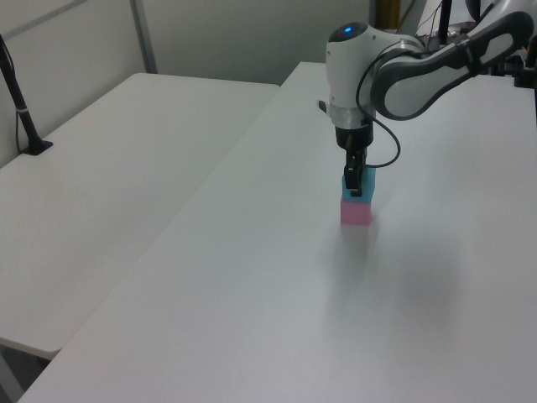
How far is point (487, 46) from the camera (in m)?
0.780
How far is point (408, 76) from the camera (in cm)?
81.1
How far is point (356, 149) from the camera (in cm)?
101.0
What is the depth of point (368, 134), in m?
0.998
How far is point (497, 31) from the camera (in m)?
0.770
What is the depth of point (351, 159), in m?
1.026
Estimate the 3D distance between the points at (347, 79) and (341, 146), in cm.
15.7
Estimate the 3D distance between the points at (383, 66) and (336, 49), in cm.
9.1
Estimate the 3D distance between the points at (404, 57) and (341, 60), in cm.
11.0
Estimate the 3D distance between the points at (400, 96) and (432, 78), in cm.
5.6
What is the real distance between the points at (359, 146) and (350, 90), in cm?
12.8
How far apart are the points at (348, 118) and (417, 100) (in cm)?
16.2
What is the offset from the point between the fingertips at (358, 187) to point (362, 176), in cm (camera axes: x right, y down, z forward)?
1.1, -2.4, 1.2
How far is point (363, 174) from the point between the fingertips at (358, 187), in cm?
3.3
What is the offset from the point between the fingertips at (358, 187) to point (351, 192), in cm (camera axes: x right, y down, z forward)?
-2.0, 1.2, -3.0
